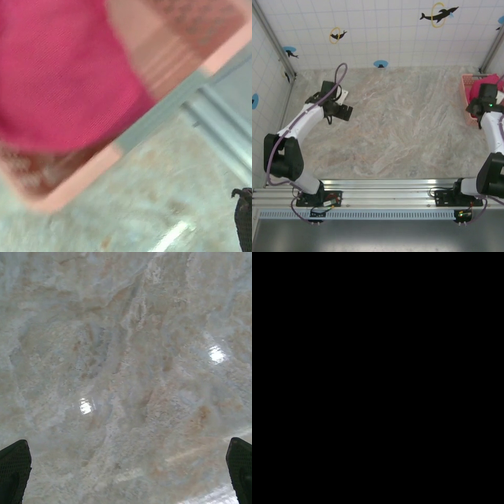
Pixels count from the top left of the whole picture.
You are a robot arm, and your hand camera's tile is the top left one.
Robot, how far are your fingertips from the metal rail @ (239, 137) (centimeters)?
Around 22.2 cm, I'd say.
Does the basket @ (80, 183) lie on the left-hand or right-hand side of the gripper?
Should be left.
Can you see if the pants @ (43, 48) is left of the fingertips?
yep
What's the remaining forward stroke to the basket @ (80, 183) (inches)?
It's 2.4 in.
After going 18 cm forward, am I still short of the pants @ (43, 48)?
nope
